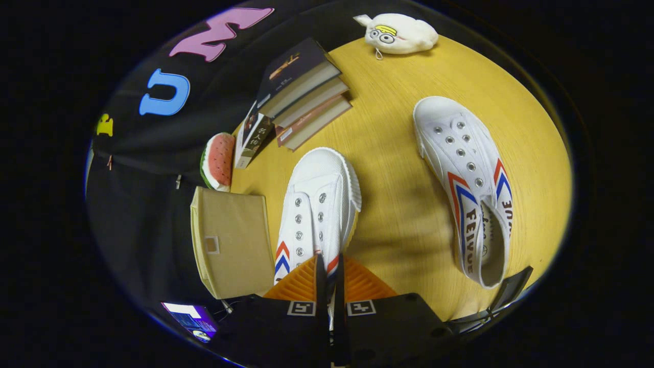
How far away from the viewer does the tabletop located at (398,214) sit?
about 22.0 cm
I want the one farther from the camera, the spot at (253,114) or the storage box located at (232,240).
the spot at (253,114)
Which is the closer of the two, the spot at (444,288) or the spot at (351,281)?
the spot at (351,281)
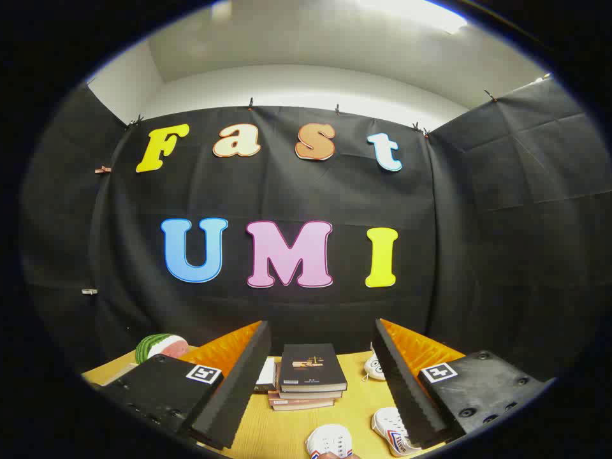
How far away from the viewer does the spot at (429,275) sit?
about 95.1 cm
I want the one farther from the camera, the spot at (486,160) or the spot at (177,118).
the spot at (177,118)
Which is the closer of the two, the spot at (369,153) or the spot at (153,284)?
the spot at (153,284)
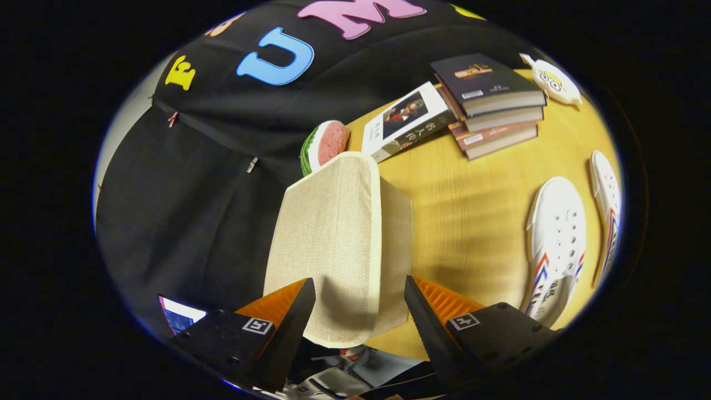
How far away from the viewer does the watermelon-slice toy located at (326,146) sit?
about 53.7 cm
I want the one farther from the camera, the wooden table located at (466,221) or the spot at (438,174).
the spot at (438,174)
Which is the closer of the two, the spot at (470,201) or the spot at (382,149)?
the spot at (470,201)
